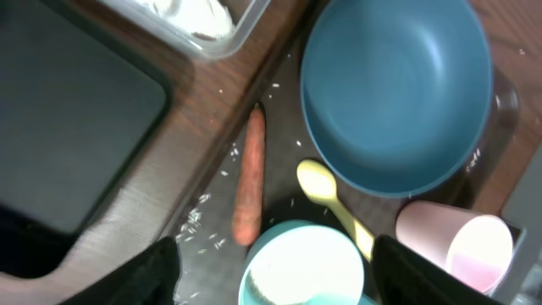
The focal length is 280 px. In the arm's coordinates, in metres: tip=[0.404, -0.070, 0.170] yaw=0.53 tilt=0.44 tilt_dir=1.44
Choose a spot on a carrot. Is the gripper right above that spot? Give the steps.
Carrot: at (248, 186)
Where the gripper would land: (220, 167)
Offset right in the image ≈ 0.023 m
Offset up in the image ≈ -0.016 m
Image right, in the arm's axes = (cos(yaw), sin(yaw)) = (cos(0.53), sin(0.53)) = (0.863, 0.506)
Image up, in the arm's axes = (-sin(yaw), cos(yaw)) = (-0.506, 0.863)
Move = offset right × image right + offset up × image up = 0.023 × (0.863, 0.506) + (-0.016) × (-0.506, 0.863) = (0.028, -0.002) m
Target = tip + move = (0.404, -0.070) + (0.028, -0.002) = (0.432, -0.072) m
Distance to move = √(0.028² + (-0.002)²) = 0.028 m
Lined up (within 0.02 m)? 0.028 ≥ 0.02, so no
